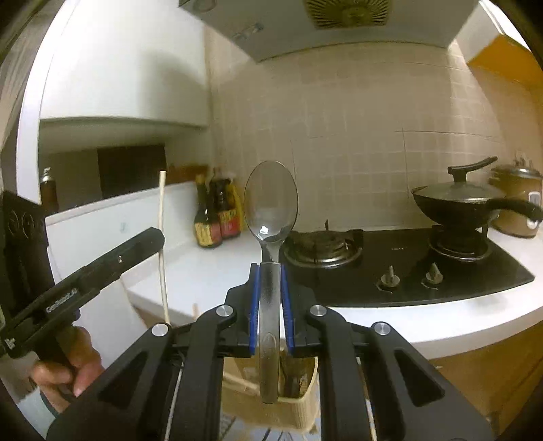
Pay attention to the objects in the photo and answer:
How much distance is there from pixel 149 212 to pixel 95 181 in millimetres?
625

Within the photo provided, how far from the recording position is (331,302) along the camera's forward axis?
344mm

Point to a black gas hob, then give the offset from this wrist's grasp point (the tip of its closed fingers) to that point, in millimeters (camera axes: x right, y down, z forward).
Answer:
[407, 268], offset (302, 67, 255)

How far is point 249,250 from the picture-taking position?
68.4 cm

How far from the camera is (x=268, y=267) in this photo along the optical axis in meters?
0.111

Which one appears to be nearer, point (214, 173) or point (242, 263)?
point (242, 263)

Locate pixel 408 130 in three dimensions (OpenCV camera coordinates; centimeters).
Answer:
(51.0, -33.9, 59.9)

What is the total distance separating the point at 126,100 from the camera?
0.452 m

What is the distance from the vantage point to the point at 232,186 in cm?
82.6

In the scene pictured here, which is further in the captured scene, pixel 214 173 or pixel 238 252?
pixel 214 173

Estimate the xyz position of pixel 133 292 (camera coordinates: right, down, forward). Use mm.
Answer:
(-367, 189, 447)

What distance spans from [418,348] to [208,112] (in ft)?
3.519

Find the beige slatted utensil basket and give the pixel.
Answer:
(299, 412)

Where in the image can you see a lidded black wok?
[462,200]

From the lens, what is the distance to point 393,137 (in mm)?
630

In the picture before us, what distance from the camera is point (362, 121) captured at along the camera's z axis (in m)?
0.657

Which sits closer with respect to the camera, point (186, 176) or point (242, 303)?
point (242, 303)

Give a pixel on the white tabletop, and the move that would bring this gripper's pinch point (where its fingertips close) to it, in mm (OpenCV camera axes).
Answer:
(210,275), offset (-161, 106, 401)

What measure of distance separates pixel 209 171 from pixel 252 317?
0.899 meters

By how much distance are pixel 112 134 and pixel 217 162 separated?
0.491m

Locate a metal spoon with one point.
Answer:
[270,207]

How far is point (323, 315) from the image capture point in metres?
0.075
